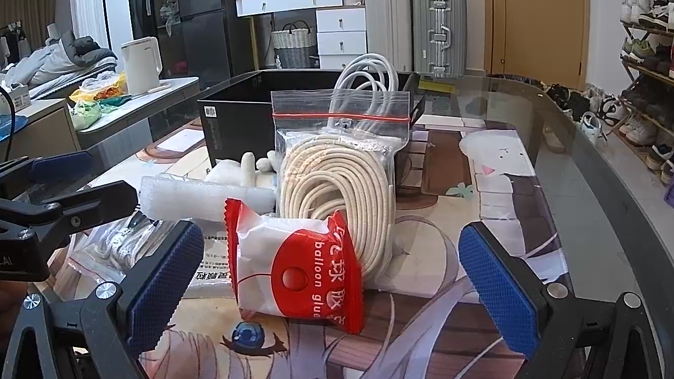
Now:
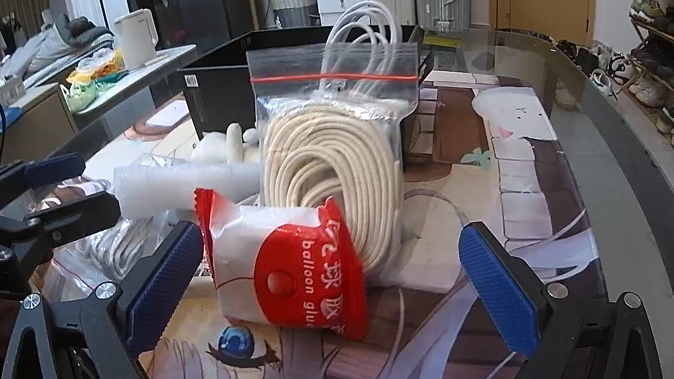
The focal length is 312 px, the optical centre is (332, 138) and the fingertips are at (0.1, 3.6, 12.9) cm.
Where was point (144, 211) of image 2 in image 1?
[170, 215]
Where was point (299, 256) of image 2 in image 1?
[311, 255]
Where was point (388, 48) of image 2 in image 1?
[386, 94]
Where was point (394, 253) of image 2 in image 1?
[386, 263]
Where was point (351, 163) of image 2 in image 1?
[354, 186]
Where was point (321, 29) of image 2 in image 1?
[325, 73]
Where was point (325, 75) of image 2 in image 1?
[333, 114]
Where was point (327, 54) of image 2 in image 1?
[335, 98]
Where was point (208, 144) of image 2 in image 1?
[222, 169]
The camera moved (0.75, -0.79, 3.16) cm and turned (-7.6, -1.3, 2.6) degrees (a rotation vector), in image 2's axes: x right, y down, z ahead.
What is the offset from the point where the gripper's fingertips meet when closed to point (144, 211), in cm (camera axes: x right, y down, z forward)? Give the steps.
Same point in image 1: (170, 215)
Lens distortion: too large to triangulate
Depth by eye ≈ 13.9 cm
Right of the camera ≈ -9.8 cm
Down from the camera ≈ 3.8 cm
From the fingertips = (right, down, depth) - fingertips = (-9.8, 3.8, 13.9) - (0.1, 3.6, 12.9) = (-9.9, 0.2, 1.0) cm
Between the fingers? no
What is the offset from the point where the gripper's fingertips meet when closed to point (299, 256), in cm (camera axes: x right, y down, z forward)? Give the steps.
Same point in image 1: (311, 255)
Lens distortion: small
Corrected for the turn = (311, 255) rotated by (7.6, 1.3, -2.6) degrees = (323, 210)
Parallax in y = 210 - 256 = -46 px
Pixels from centre = 210 - 138 = 72 px
Depth = (focal length * move down - pixels from centre * move ahead) / parallax = (312 * (-0.79) - 72 * 3.16) / (-46) = (-246.48 - 227.52) / (-46) = -474 / (-46) = 10.3 cm
Right of the camera ≈ -1.1 cm
Down from the camera ≈ 4.1 cm
From the fingertips = (right, down, depth) - fingertips = (-1.1, 4.1, 10.3) - (0.1, 3.6, 12.9) = (-1.2, 0.5, -2.6) cm
Between the fingers? maybe
